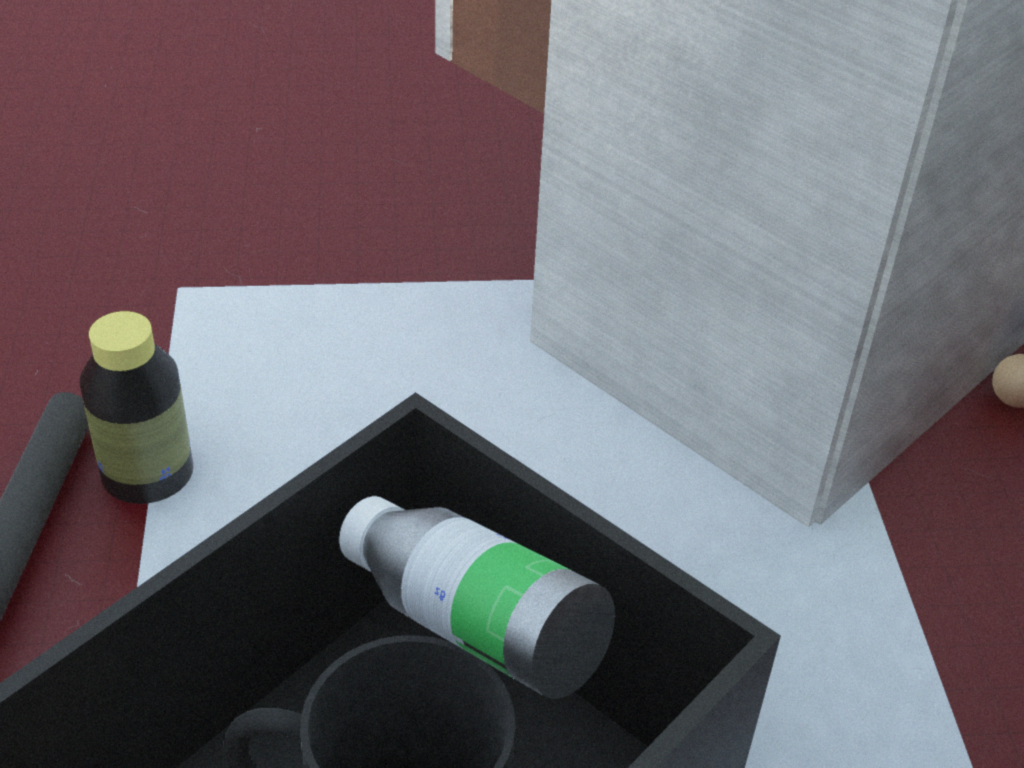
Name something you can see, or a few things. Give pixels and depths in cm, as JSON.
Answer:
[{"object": "bottle", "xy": [135, 411], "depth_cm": 70.9}]

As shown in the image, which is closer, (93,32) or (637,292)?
(637,292)

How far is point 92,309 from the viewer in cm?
86.9

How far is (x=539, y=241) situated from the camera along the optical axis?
2.652 ft

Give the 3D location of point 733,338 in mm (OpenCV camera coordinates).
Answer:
(114, -23, 731)

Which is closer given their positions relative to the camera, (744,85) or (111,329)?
(744,85)

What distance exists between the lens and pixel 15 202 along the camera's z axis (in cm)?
94.6

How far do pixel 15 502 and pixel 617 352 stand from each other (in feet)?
1.087

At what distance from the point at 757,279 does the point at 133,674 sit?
34.4cm

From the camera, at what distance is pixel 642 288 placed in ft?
2.505

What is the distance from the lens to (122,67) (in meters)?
1.076

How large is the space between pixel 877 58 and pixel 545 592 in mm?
259

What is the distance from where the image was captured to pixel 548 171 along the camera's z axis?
2.537ft

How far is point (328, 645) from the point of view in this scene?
688mm

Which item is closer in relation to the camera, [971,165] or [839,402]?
[971,165]

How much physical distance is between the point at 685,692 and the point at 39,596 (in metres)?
0.325

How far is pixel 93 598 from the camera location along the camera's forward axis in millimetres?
708

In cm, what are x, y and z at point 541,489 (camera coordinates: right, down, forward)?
(1.3, 4.5, 60.9)
